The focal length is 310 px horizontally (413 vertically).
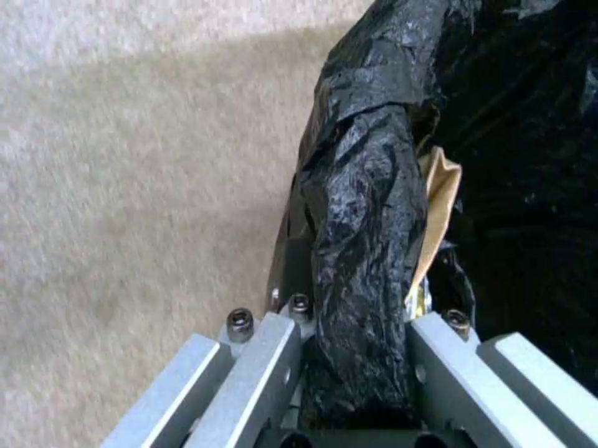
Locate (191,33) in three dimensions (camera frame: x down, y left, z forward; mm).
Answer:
(-168, 126, 354)

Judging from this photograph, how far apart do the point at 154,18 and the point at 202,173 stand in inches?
5.66

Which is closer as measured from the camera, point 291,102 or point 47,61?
point 47,61

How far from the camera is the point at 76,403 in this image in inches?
10.03

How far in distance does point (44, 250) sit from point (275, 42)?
0.30m

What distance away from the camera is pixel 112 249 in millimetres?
285

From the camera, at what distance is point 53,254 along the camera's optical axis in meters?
0.27

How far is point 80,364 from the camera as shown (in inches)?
10.25

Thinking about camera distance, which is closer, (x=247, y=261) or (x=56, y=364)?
(x=56, y=364)

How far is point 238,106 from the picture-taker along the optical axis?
0.36 m

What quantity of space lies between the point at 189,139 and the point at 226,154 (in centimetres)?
4.1

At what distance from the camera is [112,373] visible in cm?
26.8

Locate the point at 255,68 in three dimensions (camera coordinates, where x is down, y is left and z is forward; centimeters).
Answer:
(-14.7, 5.5, 37.9)

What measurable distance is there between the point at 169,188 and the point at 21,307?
0.459 feet

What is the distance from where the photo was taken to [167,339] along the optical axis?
0.29 meters

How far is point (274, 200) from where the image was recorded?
14.10 inches

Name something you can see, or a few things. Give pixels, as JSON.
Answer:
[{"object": "black bag liner", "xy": [367, 249]}]

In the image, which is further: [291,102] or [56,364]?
[291,102]
